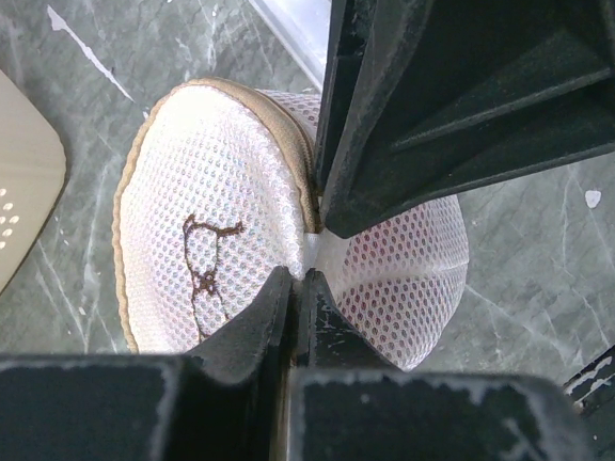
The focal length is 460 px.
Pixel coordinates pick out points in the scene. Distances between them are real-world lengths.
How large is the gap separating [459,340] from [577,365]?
0.228 feet

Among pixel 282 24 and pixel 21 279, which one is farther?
pixel 21 279

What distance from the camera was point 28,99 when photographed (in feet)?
1.10

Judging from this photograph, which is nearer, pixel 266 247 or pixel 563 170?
pixel 266 247

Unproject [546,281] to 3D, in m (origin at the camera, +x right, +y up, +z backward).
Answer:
(0.144, -0.031, -0.272)

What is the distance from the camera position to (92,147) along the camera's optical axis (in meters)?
0.34

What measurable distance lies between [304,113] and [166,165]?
0.07m

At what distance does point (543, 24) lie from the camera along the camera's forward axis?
0.09m

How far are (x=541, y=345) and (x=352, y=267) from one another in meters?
0.17

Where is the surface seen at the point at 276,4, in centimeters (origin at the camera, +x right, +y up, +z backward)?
(-2.1, 14.9, -30.2)

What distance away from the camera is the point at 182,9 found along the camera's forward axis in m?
0.32

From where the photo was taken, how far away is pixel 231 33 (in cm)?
31.1

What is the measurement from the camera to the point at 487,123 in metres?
0.11

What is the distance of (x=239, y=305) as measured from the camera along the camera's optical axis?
6.62 inches

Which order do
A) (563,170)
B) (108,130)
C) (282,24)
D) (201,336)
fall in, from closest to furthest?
1. (201,336)
2. (563,170)
3. (282,24)
4. (108,130)

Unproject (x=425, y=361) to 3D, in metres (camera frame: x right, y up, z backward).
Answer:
(0.075, -0.083, -0.291)

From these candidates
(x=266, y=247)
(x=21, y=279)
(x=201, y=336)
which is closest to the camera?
(x=266, y=247)

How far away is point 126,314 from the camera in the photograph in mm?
234

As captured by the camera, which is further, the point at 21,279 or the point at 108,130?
the point at 21,279

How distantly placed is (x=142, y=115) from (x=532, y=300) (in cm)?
28.7

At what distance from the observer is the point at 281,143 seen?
15.0 cm

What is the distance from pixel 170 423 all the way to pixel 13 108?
1.140ft

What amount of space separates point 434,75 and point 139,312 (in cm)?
17.6
